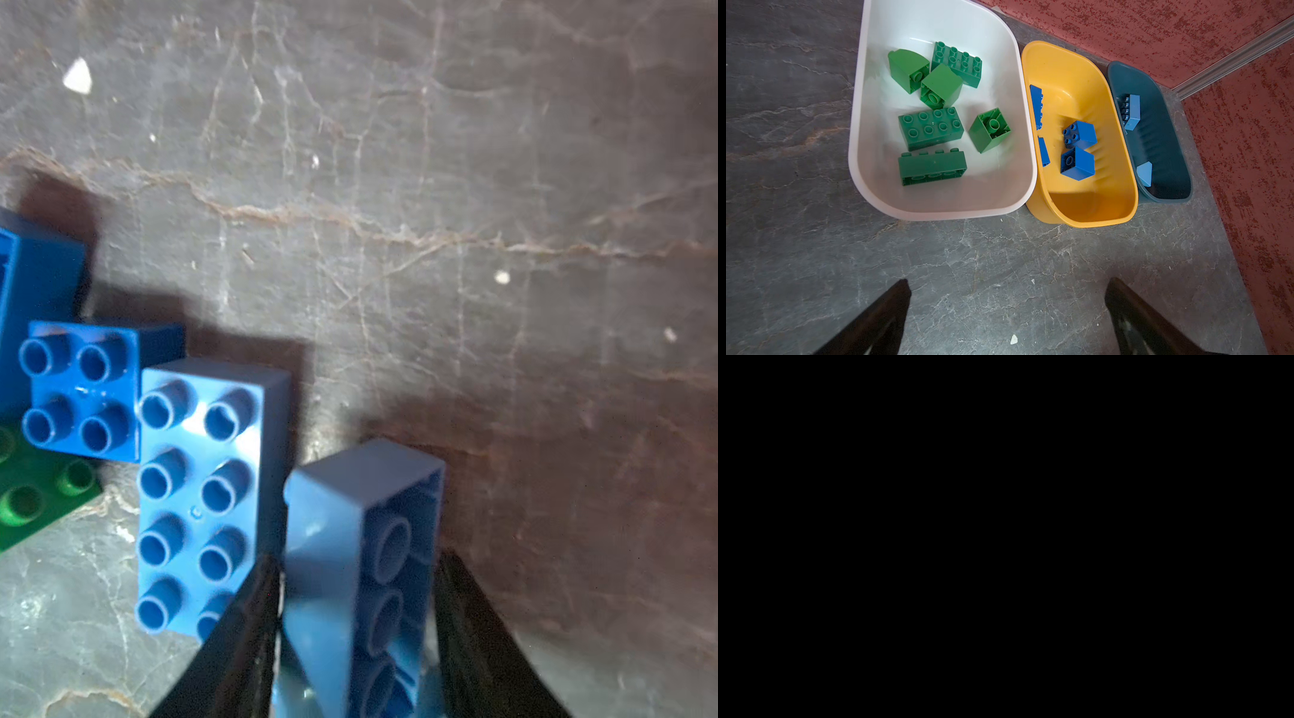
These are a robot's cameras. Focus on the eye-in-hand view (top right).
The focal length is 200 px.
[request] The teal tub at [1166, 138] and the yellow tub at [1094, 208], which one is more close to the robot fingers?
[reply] yellow tub
